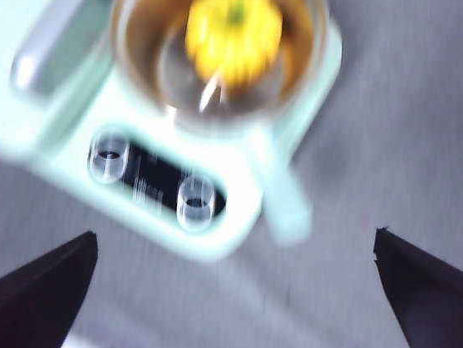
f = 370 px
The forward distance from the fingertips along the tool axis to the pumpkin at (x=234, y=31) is 0.206 metres.
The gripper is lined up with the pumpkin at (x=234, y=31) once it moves 0.001 metres to the left and 0.054 metres up.
